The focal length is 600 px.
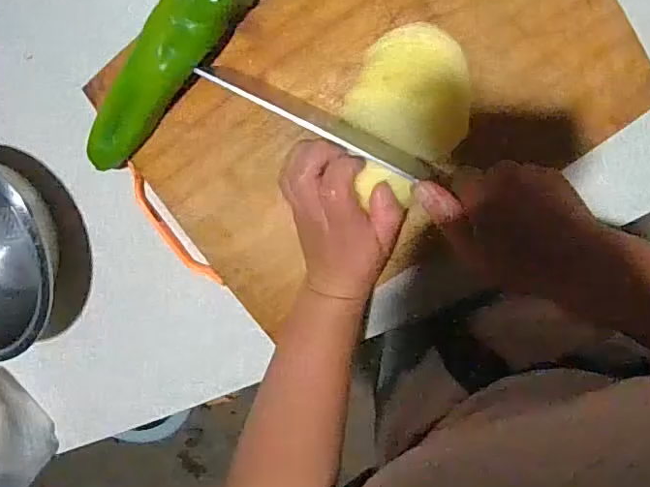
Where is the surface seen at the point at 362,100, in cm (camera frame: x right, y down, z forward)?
(2.6, -10.0, 40.6)

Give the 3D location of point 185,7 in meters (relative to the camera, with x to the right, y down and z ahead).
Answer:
(-0.097, -0.162, 0.378)

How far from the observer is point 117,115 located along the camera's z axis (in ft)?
1.400

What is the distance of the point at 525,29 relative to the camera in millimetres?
408

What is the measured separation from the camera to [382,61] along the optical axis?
0.395m

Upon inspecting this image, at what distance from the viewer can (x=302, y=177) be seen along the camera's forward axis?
383mm

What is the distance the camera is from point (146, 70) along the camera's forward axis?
1.323ft

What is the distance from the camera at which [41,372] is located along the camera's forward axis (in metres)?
0.572

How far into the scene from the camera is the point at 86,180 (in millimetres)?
490

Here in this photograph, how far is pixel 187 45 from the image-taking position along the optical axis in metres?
0.393

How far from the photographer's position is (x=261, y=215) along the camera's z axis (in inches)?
18.71
